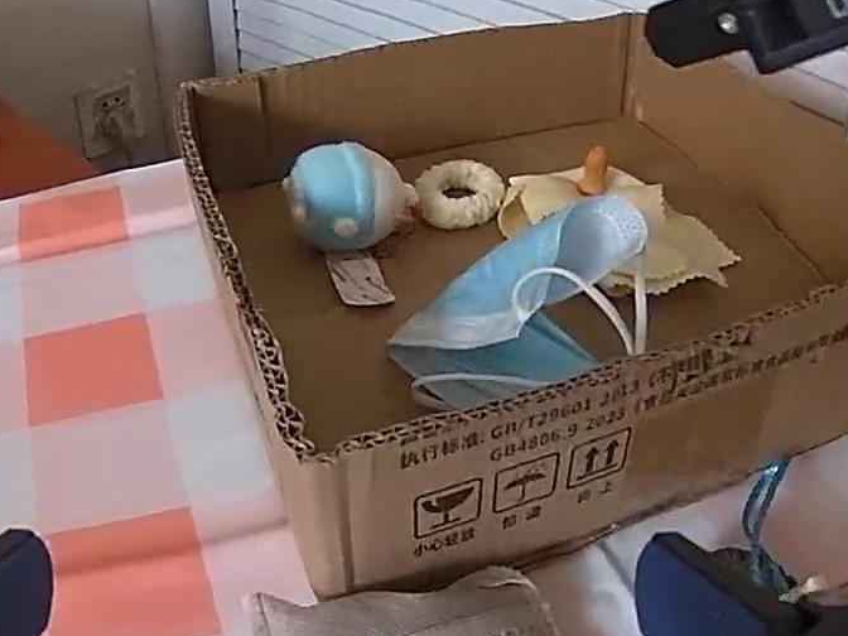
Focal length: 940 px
Q: What's the camera depth reading for the cardboard box? Say it as you would aloud.
A: Two hundred sixty-four millimetres
Q: Estimate the camera's range to the blue face mask. Say it as you would aloud.
A: Three hundred six millimetres
Q: Give me the width of the blue plush toy located at (343, 197), please. Say it as you would aloud.
A: Forty-nine millimetres
Q: If I'm looking through this camera, how far away is the blue plush toy located at (343, 197)? Say it as you would aloud.
A: Three hundred eighty millimetres
